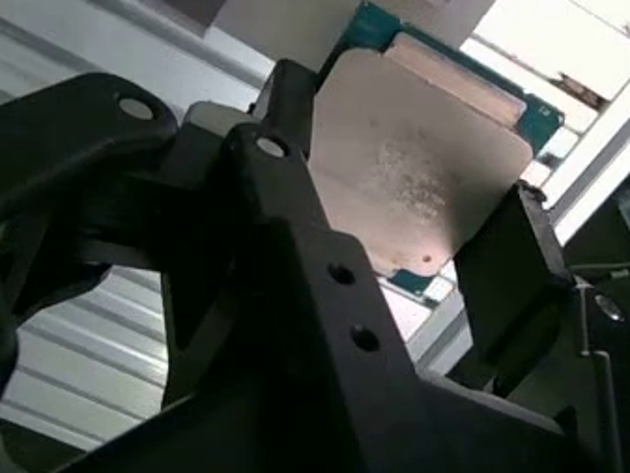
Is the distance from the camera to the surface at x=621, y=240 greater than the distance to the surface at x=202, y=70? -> Yes.
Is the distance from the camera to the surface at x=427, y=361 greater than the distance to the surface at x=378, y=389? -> Yes.
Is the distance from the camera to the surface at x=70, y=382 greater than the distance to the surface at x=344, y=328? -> Yes.
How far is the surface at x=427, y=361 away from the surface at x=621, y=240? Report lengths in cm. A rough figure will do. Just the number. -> 102
